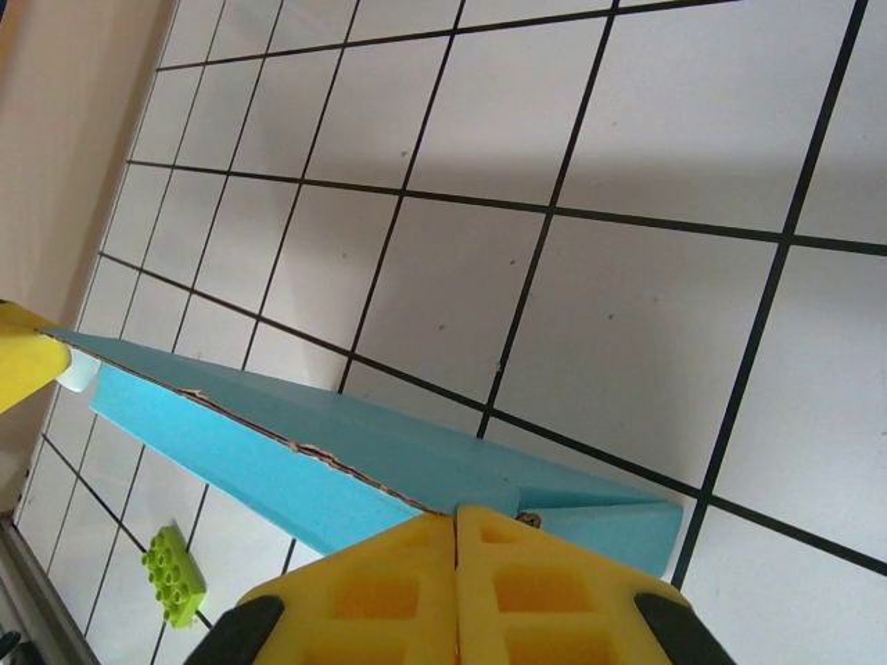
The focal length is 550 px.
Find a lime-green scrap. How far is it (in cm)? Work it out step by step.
Pixel: (173, 571)
Endpoints: (158, 532), (192, 622)
Size in the image = √((192 − 158)² + (622 − 532)²) = 96 px
Actual size ≈ 6.7 cm
Distance from the camera = focal length × actual size / size in the image = 550 × 6.7 / 96 = 38.4 cm
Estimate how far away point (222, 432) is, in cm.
14.4
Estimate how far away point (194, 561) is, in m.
0.377
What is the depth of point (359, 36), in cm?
37.3
